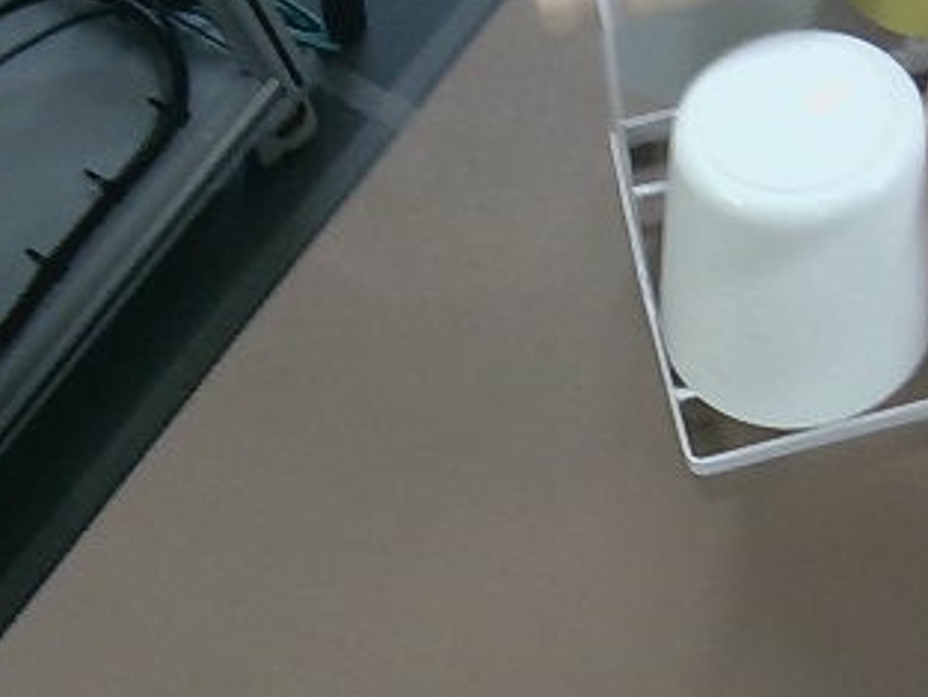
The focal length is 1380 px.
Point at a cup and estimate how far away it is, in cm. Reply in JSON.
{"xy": [793, 280], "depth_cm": 32.1}
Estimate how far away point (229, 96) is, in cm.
133.6
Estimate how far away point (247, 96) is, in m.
1.33
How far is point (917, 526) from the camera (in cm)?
44.1
